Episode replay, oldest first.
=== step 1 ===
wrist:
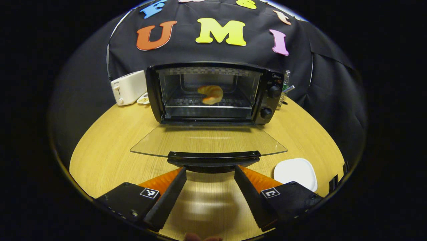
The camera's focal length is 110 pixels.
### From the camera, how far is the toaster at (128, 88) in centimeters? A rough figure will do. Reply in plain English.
Its depth is about 33 centimetres.

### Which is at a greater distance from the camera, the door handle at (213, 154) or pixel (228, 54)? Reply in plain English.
Pixel (228, 54) is further.

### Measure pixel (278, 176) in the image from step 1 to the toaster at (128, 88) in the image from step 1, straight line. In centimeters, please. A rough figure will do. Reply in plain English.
About 61 centimetres.

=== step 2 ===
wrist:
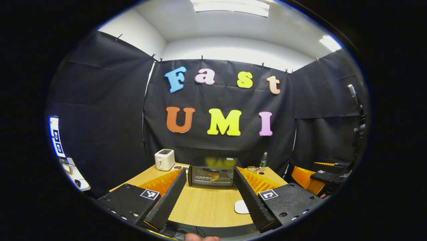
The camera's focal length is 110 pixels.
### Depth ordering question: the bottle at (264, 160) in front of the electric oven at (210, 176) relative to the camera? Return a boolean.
false

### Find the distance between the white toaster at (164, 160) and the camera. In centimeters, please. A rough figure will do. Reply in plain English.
The camera is 68 centimetres from the white toaster at (164, 160).

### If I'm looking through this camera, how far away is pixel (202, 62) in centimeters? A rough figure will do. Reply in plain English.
I'd estimate 102 centimetres.

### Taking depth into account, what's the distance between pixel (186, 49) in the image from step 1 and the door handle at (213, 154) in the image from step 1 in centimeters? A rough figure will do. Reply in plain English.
About 66 centimetres, straight-line.

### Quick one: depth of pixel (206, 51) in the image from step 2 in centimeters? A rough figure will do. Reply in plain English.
About 103 centimetres from the camera.

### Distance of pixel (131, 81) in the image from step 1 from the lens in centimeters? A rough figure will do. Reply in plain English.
The depth is 34 centimetres.

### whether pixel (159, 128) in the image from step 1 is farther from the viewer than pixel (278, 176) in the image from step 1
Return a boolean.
true

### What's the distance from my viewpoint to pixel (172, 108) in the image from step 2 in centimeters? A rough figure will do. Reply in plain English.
100 centimetres, roughly.

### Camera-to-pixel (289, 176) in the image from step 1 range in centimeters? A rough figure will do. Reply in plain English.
Pixel (289, 176) in the image from step 1 sits about 15 centimetres away.

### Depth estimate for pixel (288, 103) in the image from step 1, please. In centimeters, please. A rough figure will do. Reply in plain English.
It's roughly 48 centimetres from the lens.

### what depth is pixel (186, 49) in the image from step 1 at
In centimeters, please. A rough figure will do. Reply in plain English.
Pixel (186, 49) in the image from step 1 sits about 47 centimetres away.

